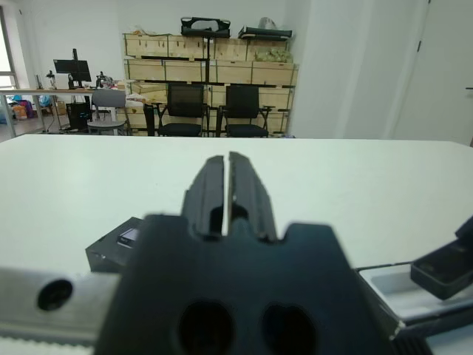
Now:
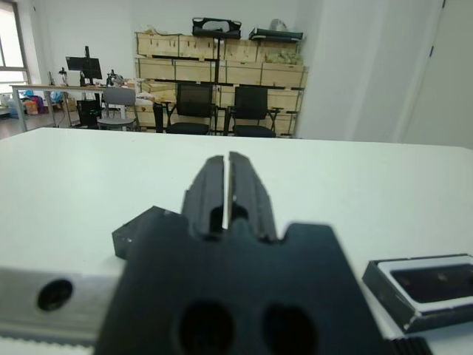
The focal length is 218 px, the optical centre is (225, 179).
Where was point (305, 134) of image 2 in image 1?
[297, 131]
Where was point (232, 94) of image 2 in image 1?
[223, 93]
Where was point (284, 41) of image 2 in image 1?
[273, 39]
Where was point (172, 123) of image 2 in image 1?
[164, 124]
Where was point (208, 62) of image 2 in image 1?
[198, 62]
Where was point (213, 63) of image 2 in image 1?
[203, 62]
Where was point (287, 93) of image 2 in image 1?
[278, 91]
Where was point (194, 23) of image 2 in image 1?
[183, 23]
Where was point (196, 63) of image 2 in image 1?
[186, 63]
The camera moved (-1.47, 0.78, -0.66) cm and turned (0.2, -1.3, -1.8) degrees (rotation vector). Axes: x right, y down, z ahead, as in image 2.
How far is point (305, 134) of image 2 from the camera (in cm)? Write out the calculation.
Same point in image 1: (297, 131)
Lens distortion: small
Corrected for the turn = (297, 131) rotated by (-0.2, 1.3, 1.8) degrees = (304, 134)
Disparity in x = 304 − 305 = -1 px, too small to triangulate
Depth ≈ 268.8 cm
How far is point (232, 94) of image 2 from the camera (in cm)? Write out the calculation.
Same point in image 1: (223, 93)
Lens distortion: small
Corrected for the turn = (223, 93) rotated by (-0.2, 1.3, 1.8) degrees = (231, 94)
Disparity in x = 231 − 232 = -1 px, too small to triangulate
Depth ≈ 278.8 cm
